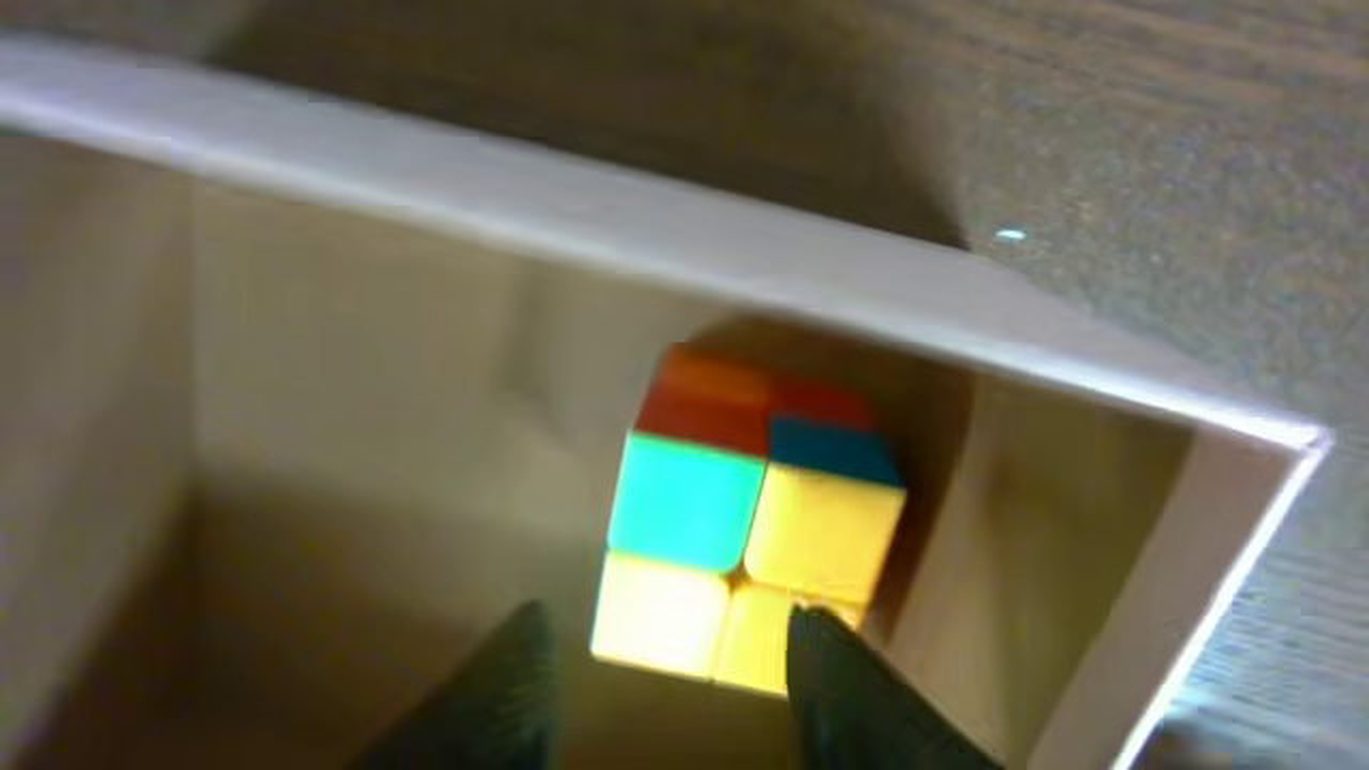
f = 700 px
From where the picture was taken, the coloured puzzle cube is about 0.124 metres away.
The coloured puzzle cube is roughly 0.050 metres across.
